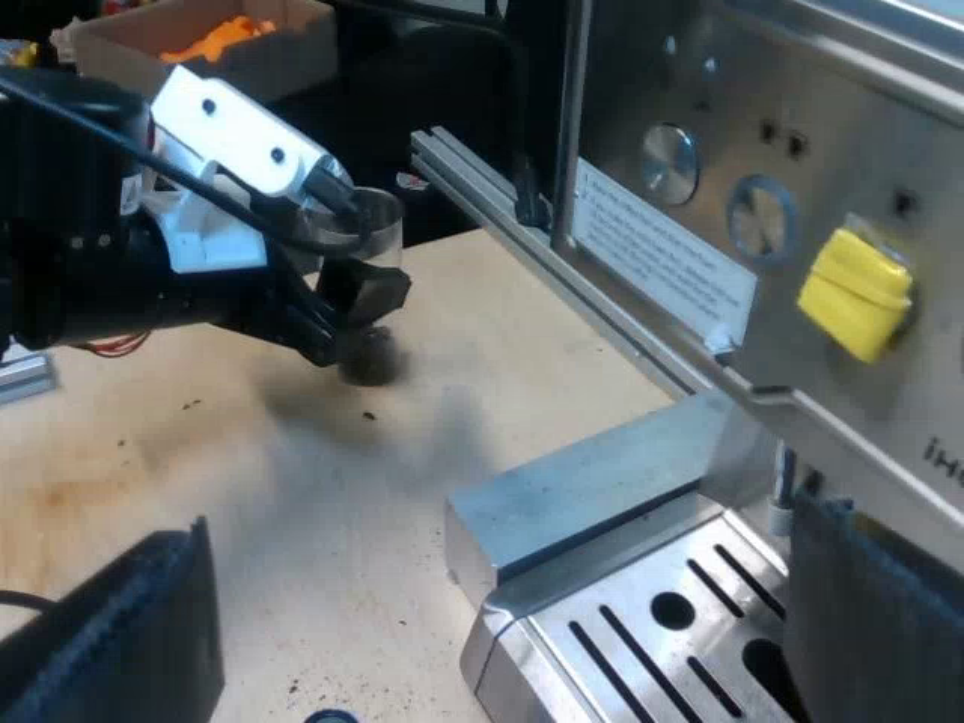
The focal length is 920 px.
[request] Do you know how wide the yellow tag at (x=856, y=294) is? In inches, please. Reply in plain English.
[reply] A grasp on the yellow tag at (x=856, y=294) requires a jaw opening of about 0.8 in.
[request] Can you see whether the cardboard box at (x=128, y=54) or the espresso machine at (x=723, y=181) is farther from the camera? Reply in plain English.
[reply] Of the cardboard box at (x=128, y=54) and the espresso machine at (x=723, y=181), the one with the larger depth is the cardboard box.
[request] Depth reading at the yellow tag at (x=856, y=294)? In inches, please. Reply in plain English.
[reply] In this image, the depth of the yellow tag at (x=856, y=294) is roughly 6.9 in.
